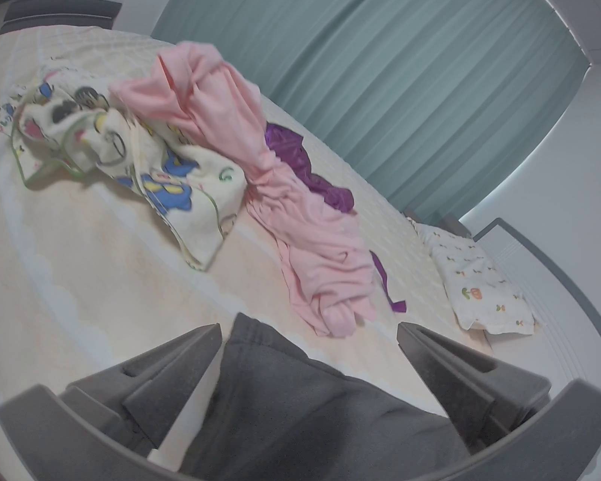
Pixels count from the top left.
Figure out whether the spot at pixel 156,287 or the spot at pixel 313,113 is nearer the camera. spot at pixel 156,287
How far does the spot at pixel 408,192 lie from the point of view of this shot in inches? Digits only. 49.8
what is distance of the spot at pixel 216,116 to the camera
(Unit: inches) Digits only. 5.5
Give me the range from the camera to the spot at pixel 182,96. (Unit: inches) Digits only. 4.7
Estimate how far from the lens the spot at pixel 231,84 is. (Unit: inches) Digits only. 5.5
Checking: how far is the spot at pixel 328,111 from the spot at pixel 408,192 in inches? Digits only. 31.6
